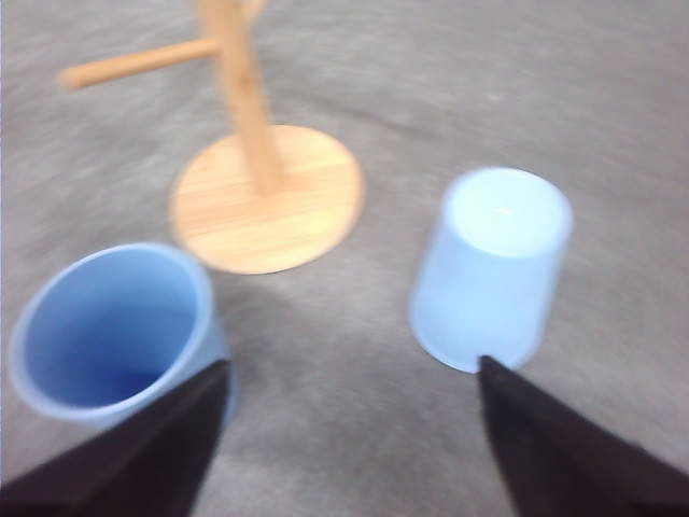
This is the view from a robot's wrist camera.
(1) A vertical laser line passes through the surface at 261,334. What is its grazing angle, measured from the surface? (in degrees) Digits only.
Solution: 90
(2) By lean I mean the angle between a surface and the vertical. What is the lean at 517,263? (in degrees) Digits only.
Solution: 9
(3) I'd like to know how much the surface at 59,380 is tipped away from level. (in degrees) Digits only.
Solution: 84
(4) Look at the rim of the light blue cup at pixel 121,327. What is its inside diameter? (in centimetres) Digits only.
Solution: 8
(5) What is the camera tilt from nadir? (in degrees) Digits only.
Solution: 35
